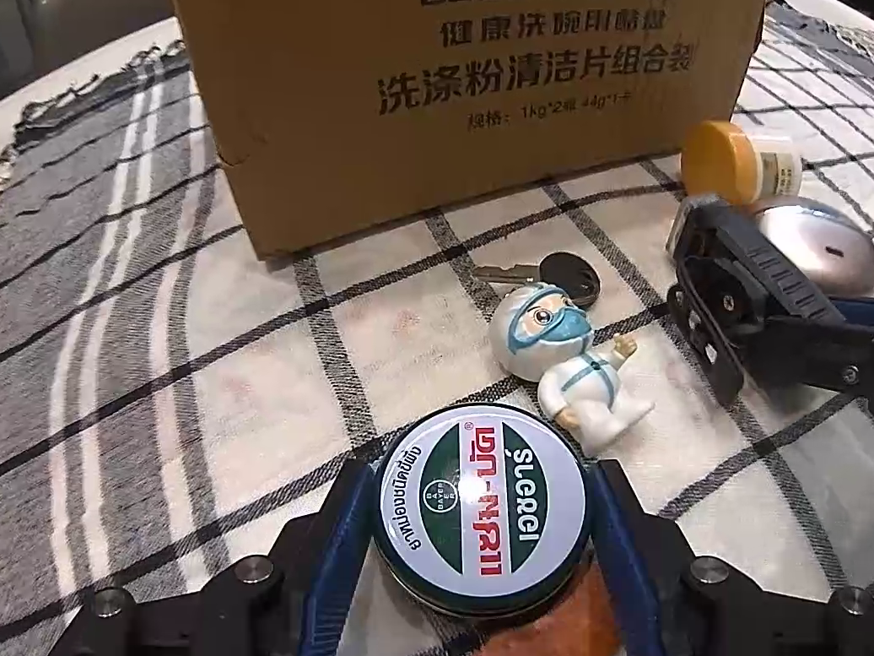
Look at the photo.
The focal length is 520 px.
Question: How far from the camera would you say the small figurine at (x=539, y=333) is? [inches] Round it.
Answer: 5 inches.

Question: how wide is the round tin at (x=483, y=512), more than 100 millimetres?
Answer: No

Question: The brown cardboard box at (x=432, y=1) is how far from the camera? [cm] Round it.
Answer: The brown cardboard box at (x=432, y=1) sits about 13 centimetres away.

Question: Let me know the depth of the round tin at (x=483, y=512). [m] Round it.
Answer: It's 0.10 metres away.

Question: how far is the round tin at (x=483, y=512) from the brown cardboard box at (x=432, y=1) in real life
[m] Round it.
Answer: Somewhere around 0.14 metres.

